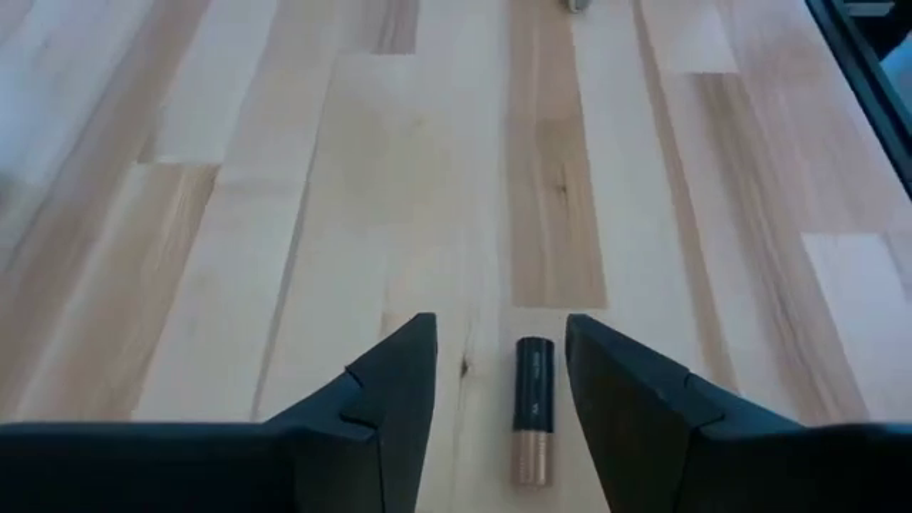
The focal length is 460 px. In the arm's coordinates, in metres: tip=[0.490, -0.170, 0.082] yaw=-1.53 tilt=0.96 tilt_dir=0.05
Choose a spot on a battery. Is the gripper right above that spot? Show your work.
Battery: pixel (533, 403)
Going straight down, the gripper lands at: (491, 420)
Offset right in the image ≈ 0.013 m
Offset up in the image ≈ 0.002 m
Image right, in the arm's axes = (cos(yaw), sin(yaw)) = (cos(-1.53), sin(-1.53)) = (0.041, -0.999)
Image up, in the arm's axes = (-sin(yaw), cos(yaw)) = (0.999, 0.041)
Move = offset right · image right + offset up · image up = 0.013 · (0.041, -0.999) + 0.002 · (0.999, 0.041) = (0.003, -0.013) m
Target = tip + move = (0.490, -0.170) + (0.003, -0.013) = (0.493, -0.183) m
Length of the move = √(0.003² + (-0.013)²) = 0.013 m
Lined up (within 0.02 m)? 0.013 < 0.02, so yes
